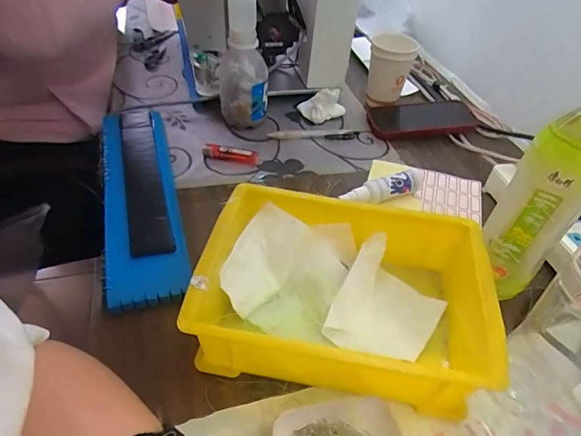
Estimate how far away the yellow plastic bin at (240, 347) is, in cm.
36.4
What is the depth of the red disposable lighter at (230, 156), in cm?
56.0
